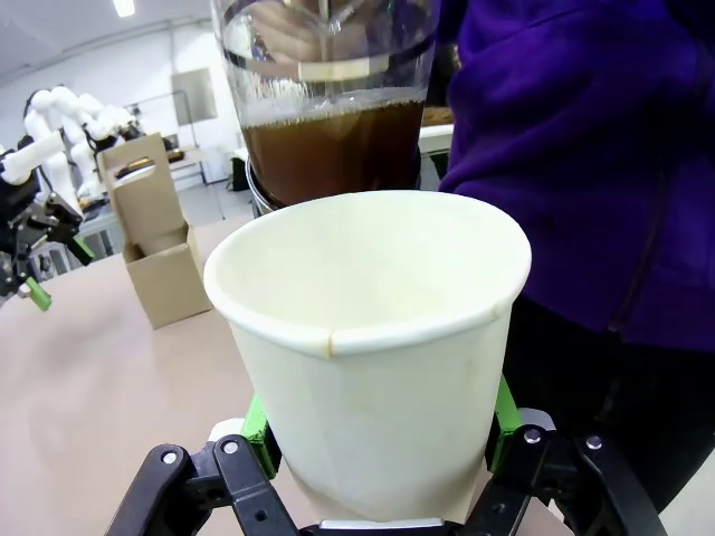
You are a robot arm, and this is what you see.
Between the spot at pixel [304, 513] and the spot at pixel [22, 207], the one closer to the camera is the spot at pixel [304, 513].
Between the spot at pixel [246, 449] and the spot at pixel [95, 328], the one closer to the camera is the spot at pixel [246, 449].
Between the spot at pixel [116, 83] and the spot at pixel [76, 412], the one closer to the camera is the spot at pixel [76, 412].
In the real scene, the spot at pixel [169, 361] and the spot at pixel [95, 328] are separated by 0.181m, point to point.
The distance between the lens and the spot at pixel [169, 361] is 0.400m.
